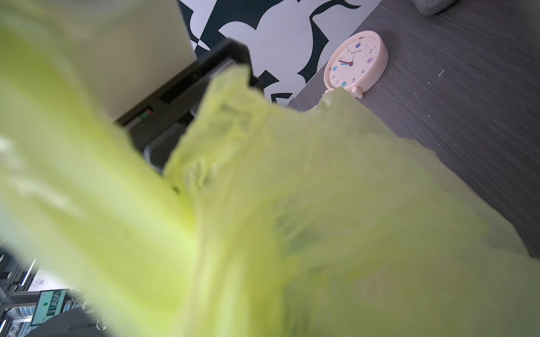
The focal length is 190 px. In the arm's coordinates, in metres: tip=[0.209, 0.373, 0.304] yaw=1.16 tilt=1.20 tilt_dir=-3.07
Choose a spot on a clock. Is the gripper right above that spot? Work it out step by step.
Clock: at (357, 63)
Spot straight below the gripper: (261, 277)
Error right in the image ~ 0.025 m
Error up in the image ~ 0.371 m
Image right, in the arm's axes = (cos(yaw), sin(yaw)) = (cos(1.16), sin(1.16)) = (0.399, 0.917)
Image up, in the arm's axes = (-sin(yaw), cos(yaw)) = (-0.917, 0.399)
Move = error right * image right + error up * image up = 0.025 * (0.399, 0.917) + 0.371 * (-0.917, 0.399) = (-0.330, 0.171) m
New position = tip + move = (0.209, 0.373) + (-0.330, 0.171) = (-0.121, 0.544) m
Distance to move = sqrt((-0.330)**2 + 0.171**2) = 0.372 m
Lined up (within 0.02 m)? 0.372 >= 0.02, so no
